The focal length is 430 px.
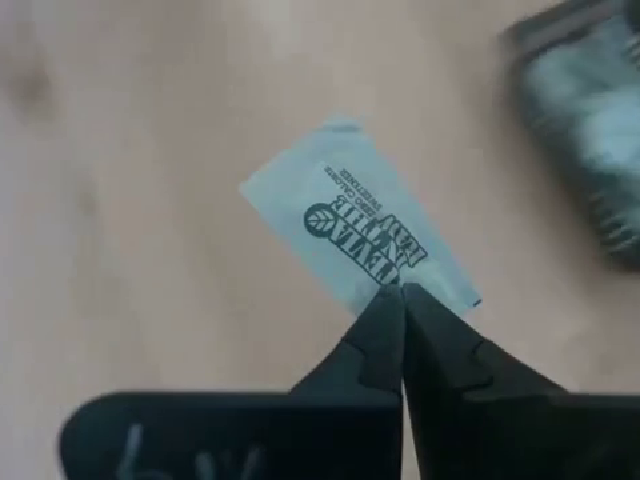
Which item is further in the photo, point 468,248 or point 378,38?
point 378,38

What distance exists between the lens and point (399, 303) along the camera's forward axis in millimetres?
91

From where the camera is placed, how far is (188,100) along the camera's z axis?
0.280 m

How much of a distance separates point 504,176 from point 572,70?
0.067m

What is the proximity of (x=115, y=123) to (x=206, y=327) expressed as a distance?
0.463ft

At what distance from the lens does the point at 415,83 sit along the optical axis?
10.68 inches

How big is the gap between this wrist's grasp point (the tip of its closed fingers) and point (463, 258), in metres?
0.151

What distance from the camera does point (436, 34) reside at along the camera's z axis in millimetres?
278

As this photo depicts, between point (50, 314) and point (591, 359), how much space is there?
0.993 ft

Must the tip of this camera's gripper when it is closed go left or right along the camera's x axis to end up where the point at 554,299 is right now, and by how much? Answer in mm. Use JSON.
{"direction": "right", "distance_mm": 113}

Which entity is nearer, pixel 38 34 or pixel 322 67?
pixel 322 67

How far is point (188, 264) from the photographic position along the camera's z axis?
256mm

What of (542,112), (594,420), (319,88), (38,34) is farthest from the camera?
(38,34)

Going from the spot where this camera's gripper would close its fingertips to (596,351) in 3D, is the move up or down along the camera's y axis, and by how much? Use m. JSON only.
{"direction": "down", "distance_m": 0.043}

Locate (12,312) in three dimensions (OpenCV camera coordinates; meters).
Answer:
(-0.173, 0.041, 0.257)

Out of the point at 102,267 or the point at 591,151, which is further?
the point at 102,267

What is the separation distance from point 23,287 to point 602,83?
342mm

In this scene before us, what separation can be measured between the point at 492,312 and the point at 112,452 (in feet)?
0.756

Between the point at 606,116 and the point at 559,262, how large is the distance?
0.268 feet

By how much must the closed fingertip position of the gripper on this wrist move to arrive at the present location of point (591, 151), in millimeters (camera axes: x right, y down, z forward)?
(118, -63, 100)

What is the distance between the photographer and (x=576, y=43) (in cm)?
23.1

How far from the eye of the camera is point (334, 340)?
0.240 meters

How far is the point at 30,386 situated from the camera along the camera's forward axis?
24.7 centimetres

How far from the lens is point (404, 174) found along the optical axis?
25.8cm

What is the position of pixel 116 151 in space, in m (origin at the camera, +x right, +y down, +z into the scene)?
(-0.124, -0.054, 0.276)

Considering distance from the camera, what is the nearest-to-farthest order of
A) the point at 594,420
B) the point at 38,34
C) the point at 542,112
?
the point at 594,420 < the point at 542,112 < the point at 38,34

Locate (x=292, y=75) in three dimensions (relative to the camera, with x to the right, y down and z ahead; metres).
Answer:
(-0.017, -0.105, 0.279)
